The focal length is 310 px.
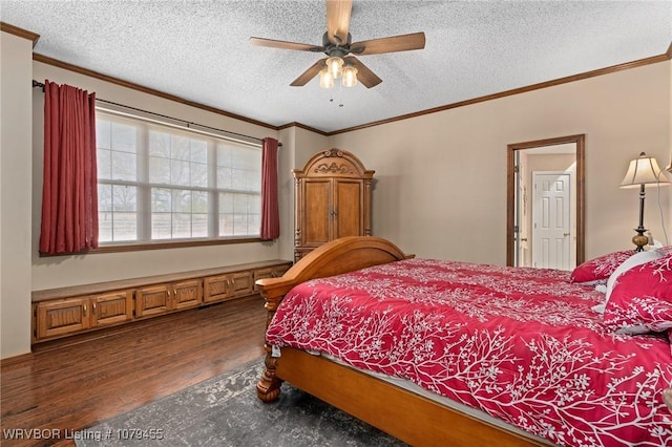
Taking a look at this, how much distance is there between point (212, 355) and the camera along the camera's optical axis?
8.98 feet

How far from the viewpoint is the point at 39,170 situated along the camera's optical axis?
3.03 m

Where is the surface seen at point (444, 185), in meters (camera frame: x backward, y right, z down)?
(-4.33, 1.50, -0.53)

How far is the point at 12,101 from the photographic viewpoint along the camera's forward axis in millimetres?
2586

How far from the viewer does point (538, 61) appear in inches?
120

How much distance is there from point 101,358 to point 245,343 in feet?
3.86

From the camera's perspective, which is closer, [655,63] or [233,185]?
[655,63]

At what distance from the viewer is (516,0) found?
7.19 ft

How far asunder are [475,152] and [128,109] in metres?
4.19

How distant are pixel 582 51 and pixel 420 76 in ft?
4.69

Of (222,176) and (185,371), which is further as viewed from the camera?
(222,176)

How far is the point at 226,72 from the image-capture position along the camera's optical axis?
3.30 m

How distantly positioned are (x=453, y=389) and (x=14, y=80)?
3875mm

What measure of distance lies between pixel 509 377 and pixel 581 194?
3.03m

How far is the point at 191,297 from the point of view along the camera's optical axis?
12.5 ft

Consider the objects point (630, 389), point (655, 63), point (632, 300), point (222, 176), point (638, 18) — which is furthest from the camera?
point (222, 176)

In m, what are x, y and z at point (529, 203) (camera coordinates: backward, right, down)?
(-5.39, 3.33, -0.35)

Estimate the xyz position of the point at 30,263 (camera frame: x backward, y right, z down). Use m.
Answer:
(-2.74, -2.66, 0.35)

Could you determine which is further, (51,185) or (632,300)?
(51,185)

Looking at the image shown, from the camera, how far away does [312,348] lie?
5.85ft

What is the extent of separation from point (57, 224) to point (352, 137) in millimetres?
4044

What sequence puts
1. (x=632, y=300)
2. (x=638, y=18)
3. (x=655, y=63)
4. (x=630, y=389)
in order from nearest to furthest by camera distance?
(x=630, y=389)
(x=632, y=300)
(x=638, y=18)
(x=655, y=63)

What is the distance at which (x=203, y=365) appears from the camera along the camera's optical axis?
254 cm
